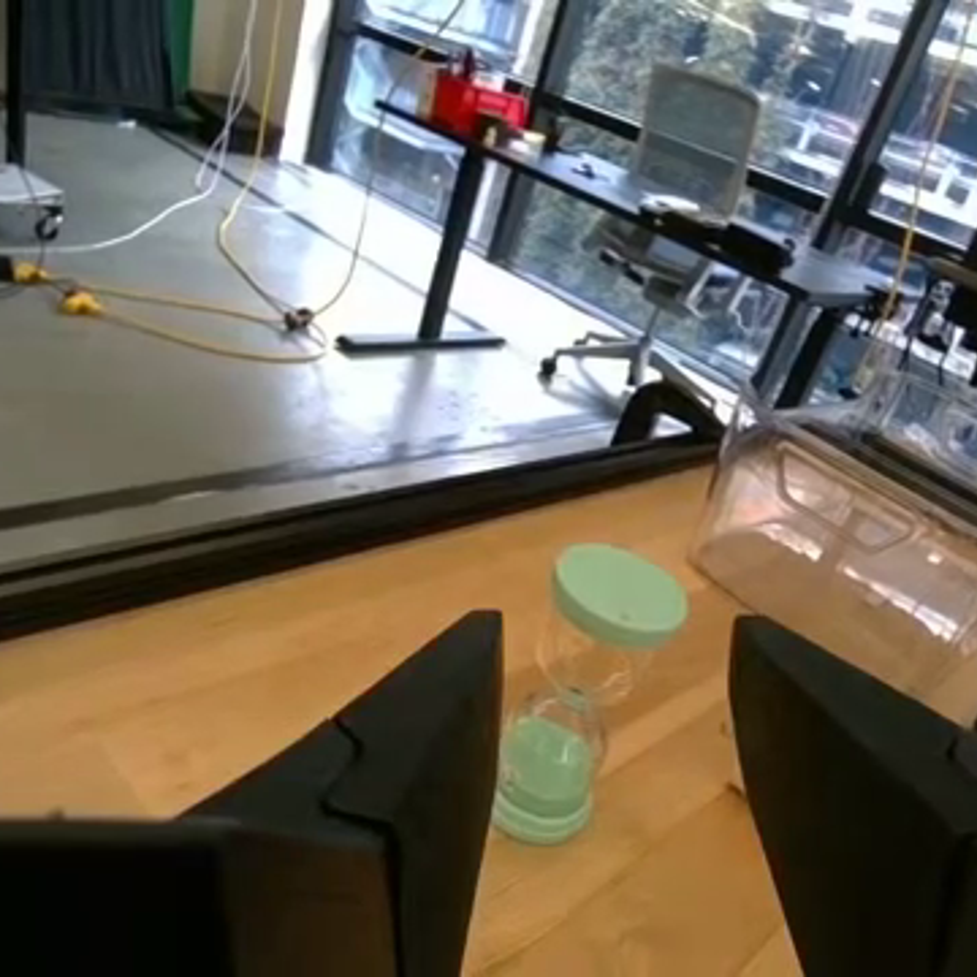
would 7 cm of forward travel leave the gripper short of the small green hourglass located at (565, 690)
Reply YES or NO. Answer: YES.
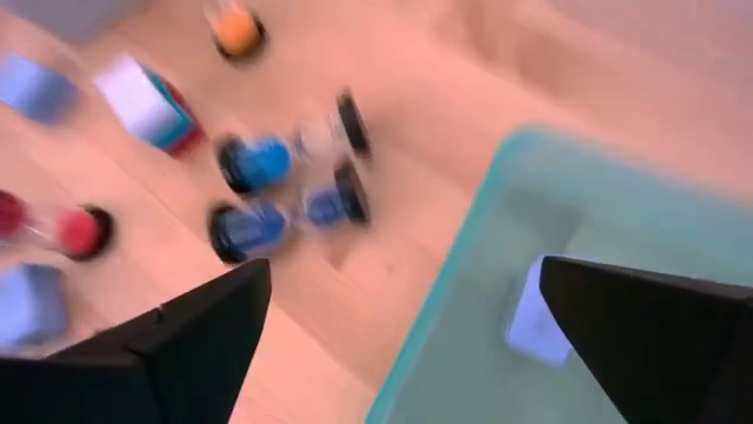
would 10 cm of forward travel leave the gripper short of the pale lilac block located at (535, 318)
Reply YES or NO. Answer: NO.
